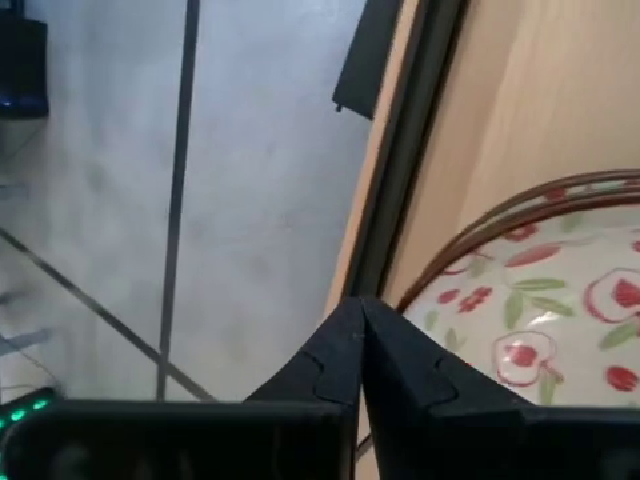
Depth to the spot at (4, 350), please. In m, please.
3.06
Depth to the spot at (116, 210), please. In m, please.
1.94
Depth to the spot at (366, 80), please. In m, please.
0.61
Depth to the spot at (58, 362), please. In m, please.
2.68
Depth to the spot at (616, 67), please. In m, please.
0.16
